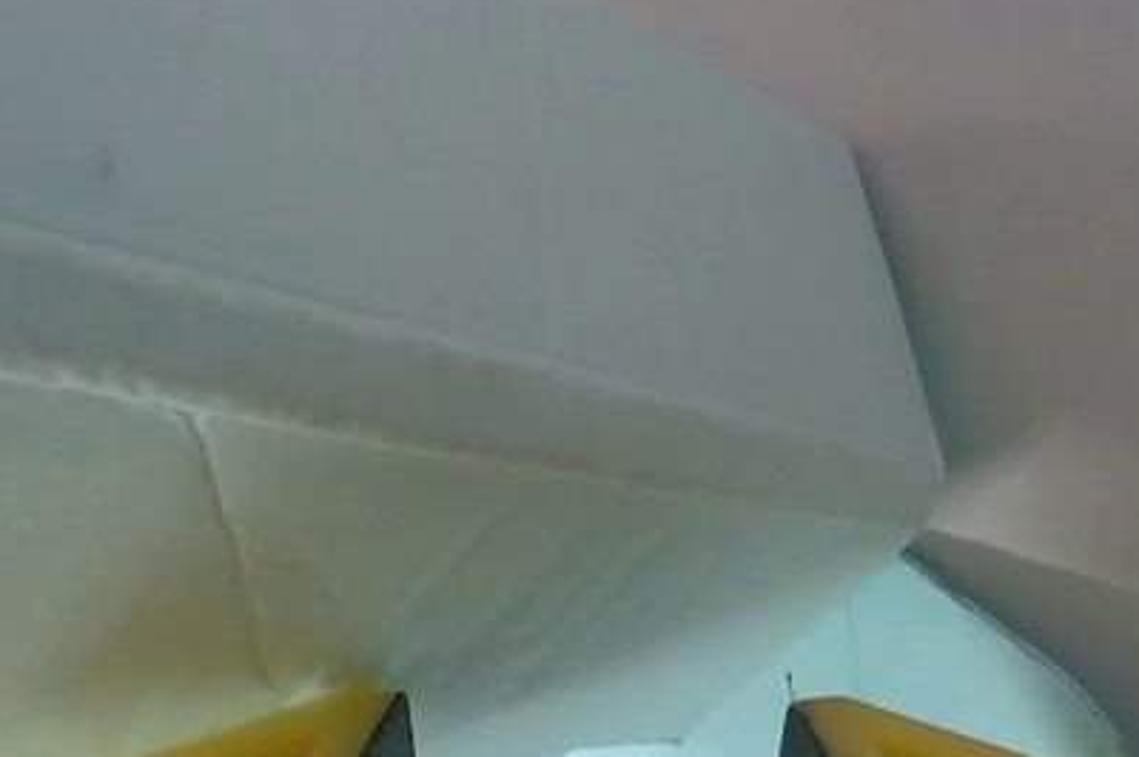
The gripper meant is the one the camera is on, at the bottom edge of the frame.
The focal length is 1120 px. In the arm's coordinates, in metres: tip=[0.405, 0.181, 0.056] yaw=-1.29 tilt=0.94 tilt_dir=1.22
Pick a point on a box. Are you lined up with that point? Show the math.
Box: pixel (246, 234)
Where the gripper would land if it went straight down: (870, 668)
Gap right in the image: about 0.010 m, ignoring height (the point only appears left of the landing spot because of the viewpoint)
Gap up in the image: about 0.039 m
Image right, in the arm's axes = (cos(yaw), sin(yaw)) = (cos(-1.29), sin(-1.29)) = (0.277, -0.961)
Image up, in the arm's axes = (-sin(yaw), cos(yaw)) = (0.961, 0.277)
Move = gap right * image right + gap up * image up = 0.010 * (0.277, -0.961) + 0.039 * (0.961, 0.277) = (0.040, 0.001) m
New position = tip + move = (0.405, 0.181) + (0.040, 0.001) = (0.445, 0.182) m
Distance to move = sqrt(0.040^2 + 0.001^2) = 0.040 m
Lined up (within 0.02 m)? 0.040 >= 0.02, so no
